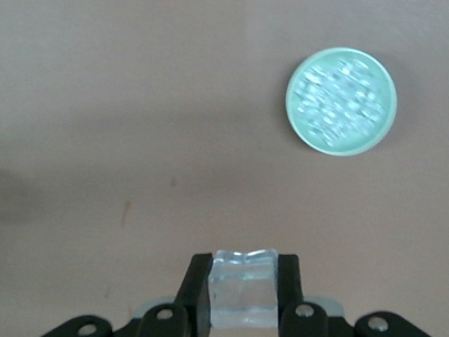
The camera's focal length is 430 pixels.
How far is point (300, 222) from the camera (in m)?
0.62
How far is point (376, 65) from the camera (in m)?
0.53
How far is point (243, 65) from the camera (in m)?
0.59
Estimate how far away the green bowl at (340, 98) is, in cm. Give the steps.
Real span ≈ 13.7 cm
Edges: (286, 101), (396, 101)
Span in the image = 396 − 286 = 110 px
Distance from the camera = focal length × real span / span in the image = 430 × 13.7 / 110 = 53.6 cm
